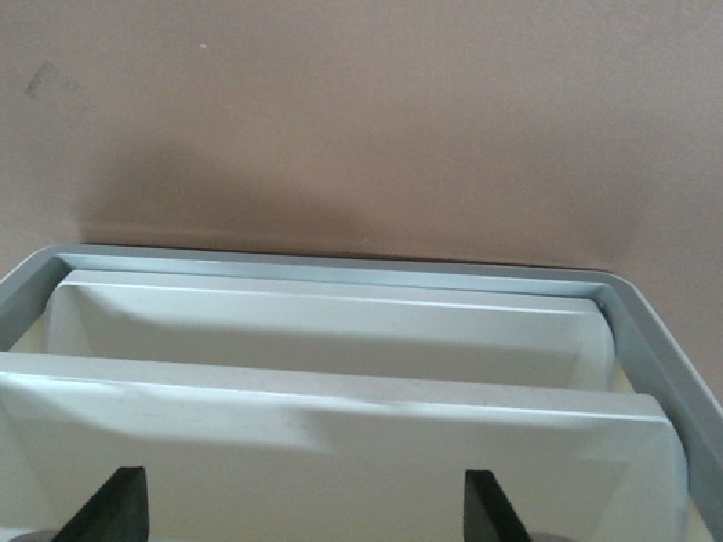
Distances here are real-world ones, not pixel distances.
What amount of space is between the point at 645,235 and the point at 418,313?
106 millimetres

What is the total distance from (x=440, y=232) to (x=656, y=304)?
0.367 ft

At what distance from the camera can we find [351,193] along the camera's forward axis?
242mm

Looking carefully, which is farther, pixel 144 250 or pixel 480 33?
pixel 144 250

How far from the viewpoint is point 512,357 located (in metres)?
0.256

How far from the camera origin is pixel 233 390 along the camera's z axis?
0.183 meters

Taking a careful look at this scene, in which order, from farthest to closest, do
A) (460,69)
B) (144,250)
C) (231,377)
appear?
(144,250), (460,69), (231,377)

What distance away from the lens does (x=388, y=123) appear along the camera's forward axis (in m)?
0.224

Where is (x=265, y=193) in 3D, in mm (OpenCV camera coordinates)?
(-44, -35, 244)

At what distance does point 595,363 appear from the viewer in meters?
0.241

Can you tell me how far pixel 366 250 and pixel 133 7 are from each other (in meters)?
0.138

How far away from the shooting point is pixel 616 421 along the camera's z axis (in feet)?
0.591

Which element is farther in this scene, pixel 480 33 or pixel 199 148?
pixel 199 148

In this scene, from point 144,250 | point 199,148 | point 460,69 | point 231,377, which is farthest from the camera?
point 144,250

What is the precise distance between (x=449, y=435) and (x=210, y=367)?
8.9 cm

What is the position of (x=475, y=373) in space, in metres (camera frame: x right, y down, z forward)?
(0.056, 0.050, 0.263)

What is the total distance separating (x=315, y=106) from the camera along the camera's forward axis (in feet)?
0.729

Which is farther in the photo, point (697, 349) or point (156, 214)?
point (697, 349)

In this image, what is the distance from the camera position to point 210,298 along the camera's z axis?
0.246 meters

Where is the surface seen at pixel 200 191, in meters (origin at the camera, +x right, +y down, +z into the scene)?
(-0.074, -0.037, 0.246)

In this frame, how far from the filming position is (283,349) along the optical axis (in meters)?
0.261

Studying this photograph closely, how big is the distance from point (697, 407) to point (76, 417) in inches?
8.75

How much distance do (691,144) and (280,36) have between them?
0.552ft
